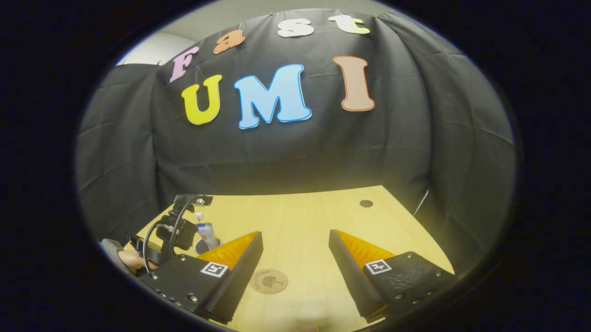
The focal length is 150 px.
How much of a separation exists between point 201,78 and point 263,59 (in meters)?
0.425

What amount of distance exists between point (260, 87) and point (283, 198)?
0.603m

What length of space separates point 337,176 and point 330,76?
51.4 centimetres

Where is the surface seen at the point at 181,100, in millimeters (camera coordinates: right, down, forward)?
(-747, -518, 647)

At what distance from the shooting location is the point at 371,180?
64.5cm

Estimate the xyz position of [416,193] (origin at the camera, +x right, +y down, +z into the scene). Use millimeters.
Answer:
(647, 143, 596)

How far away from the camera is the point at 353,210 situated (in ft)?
1.623

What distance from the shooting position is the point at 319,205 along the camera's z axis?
0.575 m

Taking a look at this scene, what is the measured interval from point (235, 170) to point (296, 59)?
27.90 inches

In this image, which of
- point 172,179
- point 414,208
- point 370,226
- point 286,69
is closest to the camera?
point 370,226

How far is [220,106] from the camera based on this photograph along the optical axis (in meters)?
0.649

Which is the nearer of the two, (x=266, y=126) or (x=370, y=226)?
(x=370, y=226)

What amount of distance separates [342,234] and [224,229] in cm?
48.0

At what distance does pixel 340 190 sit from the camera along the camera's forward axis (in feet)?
2.210

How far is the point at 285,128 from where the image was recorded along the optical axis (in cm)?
62.9

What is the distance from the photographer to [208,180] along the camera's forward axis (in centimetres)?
79.1

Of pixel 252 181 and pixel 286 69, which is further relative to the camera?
pixel 252 181

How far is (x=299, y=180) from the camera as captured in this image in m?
0.705

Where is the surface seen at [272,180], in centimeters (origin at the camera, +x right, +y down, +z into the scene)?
(-11.5, 6.0, 73.2)

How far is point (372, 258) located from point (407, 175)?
2.301ft

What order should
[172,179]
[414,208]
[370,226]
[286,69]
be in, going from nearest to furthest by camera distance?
[370,226] < [286,69] < [414,208] < [172,179]

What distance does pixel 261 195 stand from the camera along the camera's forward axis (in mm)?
727

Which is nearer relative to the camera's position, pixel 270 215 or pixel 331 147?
pixel 270 215
